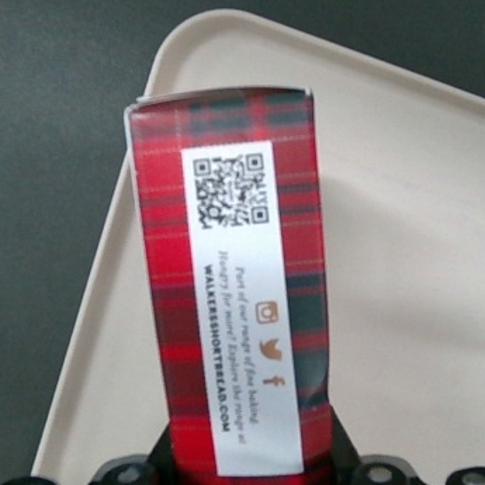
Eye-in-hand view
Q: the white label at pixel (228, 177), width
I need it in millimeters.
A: 20
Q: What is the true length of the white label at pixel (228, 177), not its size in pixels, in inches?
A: 2.8
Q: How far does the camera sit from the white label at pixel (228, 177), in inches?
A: 4.3
